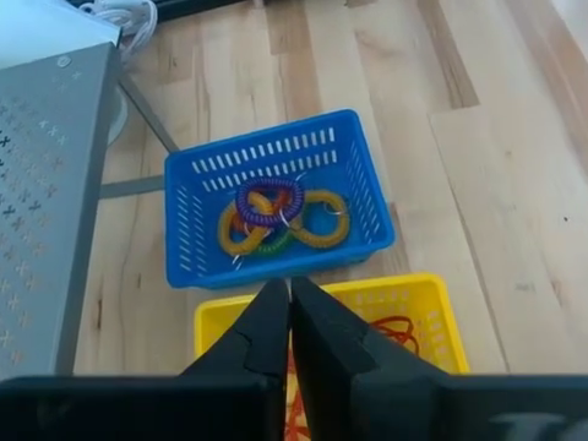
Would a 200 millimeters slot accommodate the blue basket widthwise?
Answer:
yes
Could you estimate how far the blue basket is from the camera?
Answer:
Depth: 305 millimeters.
